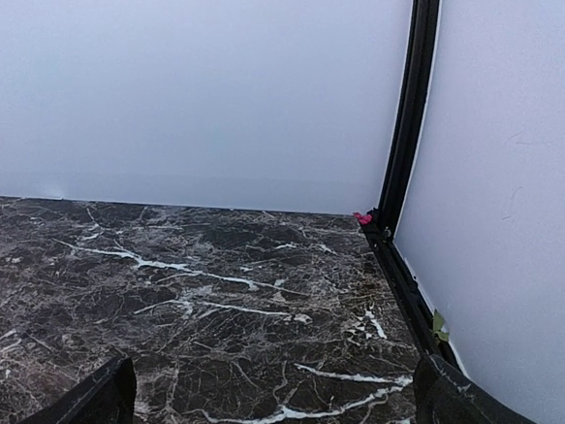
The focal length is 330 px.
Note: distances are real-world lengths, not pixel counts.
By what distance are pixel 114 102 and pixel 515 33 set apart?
0.519m

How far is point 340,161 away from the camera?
50.5 cm

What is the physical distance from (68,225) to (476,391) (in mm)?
482

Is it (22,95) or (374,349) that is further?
(22,95)

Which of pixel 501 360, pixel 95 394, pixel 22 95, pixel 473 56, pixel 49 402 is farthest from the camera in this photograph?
pixel 22 95

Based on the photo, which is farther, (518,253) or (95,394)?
(518,253)

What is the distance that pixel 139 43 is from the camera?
0.402 m

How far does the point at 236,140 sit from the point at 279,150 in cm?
6.5

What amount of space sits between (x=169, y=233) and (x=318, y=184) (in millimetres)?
240

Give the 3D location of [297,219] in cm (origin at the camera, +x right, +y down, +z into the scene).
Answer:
(2.1, 1.1, 48.0)

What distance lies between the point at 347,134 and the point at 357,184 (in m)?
0.085

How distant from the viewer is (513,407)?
0.208 metres

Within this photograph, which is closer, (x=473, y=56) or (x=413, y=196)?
(x=473, y=56)

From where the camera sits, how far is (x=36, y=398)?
0.178 m

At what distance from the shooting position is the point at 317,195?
528 mm

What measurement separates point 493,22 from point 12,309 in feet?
1.904

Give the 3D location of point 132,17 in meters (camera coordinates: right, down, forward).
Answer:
(-0.212, -0.276, 0.384)

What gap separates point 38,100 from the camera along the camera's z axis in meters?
0.419

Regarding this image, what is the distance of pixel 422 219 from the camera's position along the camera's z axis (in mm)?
443

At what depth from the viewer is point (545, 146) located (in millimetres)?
214

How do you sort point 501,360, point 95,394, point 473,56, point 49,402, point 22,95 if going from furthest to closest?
point 22,95 → point 473,56 → point 501,360 → point 49,402 → point 95,394

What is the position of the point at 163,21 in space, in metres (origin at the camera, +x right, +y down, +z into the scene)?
(-0.165, -0.266, 0.392)

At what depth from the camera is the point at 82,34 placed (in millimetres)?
385
